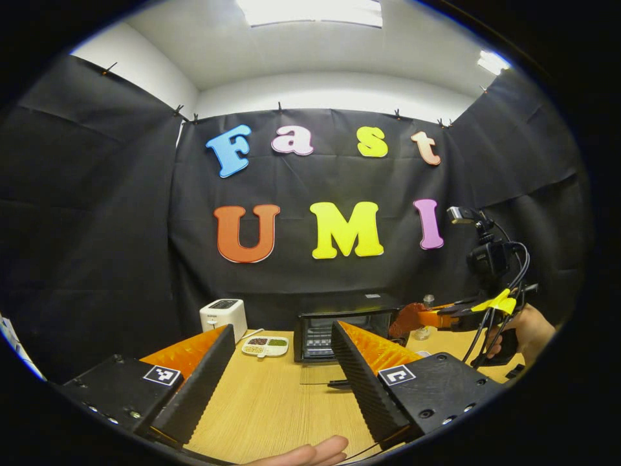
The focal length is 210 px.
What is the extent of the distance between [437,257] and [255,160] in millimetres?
1073

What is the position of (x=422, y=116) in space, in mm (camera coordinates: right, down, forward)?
(868, -974, 1147)

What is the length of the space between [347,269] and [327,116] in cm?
98.7

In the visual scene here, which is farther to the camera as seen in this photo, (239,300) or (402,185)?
(402,185)

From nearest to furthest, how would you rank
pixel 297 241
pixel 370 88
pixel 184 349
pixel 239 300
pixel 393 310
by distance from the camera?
pixel 184 349
pixel 393 310
pixel 239 300
pixel 297 241
pixel 370 88

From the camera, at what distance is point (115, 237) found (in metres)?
0.505

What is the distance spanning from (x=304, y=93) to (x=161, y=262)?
1.785 meters

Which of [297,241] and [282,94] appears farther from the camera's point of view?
[282,94]

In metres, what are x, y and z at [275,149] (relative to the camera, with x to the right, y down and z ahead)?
(-0.176, -0.503, 1.005)

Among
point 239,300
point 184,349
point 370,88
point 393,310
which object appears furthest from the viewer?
point 370,88

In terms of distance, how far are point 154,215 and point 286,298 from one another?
705mm

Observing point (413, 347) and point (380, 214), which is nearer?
point (413, 347)

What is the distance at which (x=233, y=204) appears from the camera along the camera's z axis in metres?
0.908

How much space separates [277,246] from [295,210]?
8.13 inches

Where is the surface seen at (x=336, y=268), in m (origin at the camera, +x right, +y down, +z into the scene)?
(0.111, 0.173, 0.866)

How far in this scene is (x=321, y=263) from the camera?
0.868m

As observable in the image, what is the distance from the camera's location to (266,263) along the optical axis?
2.794ft

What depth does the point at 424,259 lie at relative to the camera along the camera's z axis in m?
0.888

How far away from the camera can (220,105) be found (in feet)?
4.579

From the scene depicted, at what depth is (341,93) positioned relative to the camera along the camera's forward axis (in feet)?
4.591

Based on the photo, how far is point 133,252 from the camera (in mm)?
577

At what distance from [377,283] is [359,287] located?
0.285ft

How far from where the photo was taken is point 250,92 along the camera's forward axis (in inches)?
56.59
